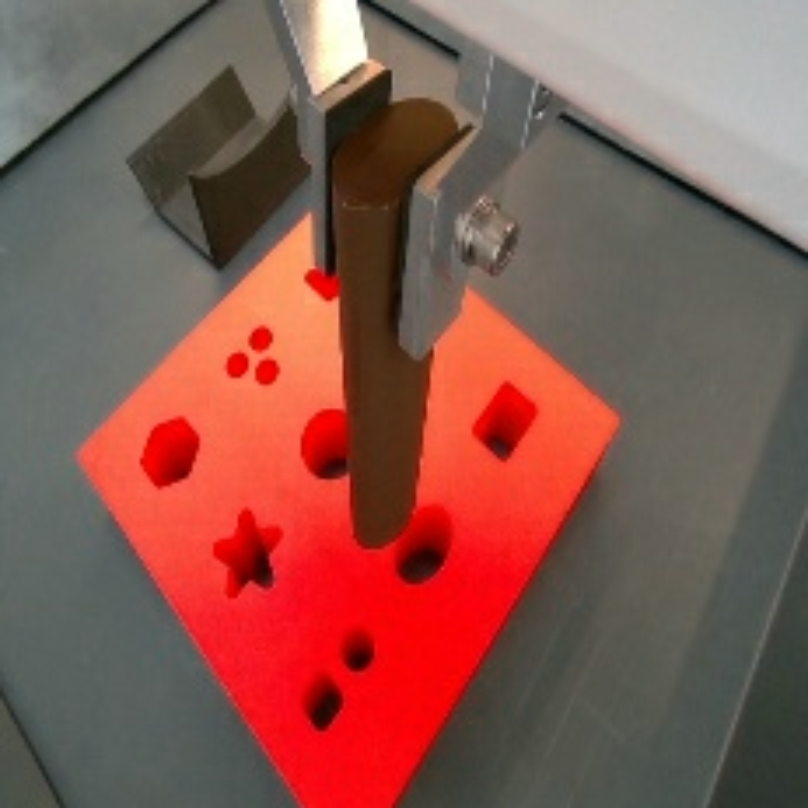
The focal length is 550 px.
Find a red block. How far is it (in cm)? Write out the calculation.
Position in the image: (225, 470)
Opposite edges: (164, 362), (492, 641)
Apparent size = sqrt((492 - 164)^2 + (641 - 362)^2) = 431 px
True size: about 22.9 cm
Distance from the camera = focal length * true size / apparent size = 550 * 22.9 / 431 = 29.2 cm
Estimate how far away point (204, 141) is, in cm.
48.3
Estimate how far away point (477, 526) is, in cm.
29.2
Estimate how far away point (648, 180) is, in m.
0.453
